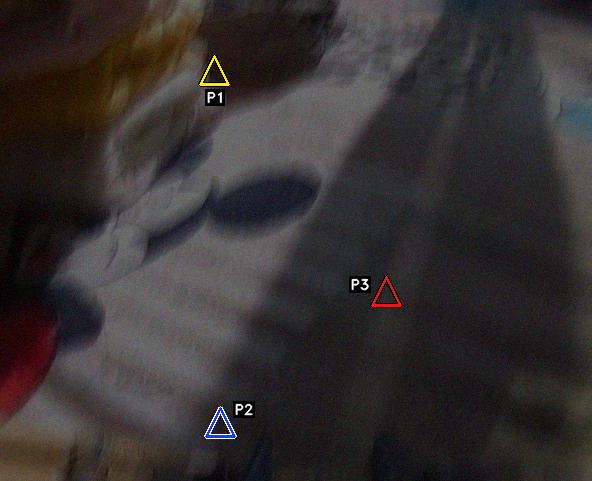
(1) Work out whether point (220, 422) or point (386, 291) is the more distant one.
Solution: point (386, 291)
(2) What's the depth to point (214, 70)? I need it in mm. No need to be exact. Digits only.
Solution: 511
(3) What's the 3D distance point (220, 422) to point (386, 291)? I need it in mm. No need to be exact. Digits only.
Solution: 90
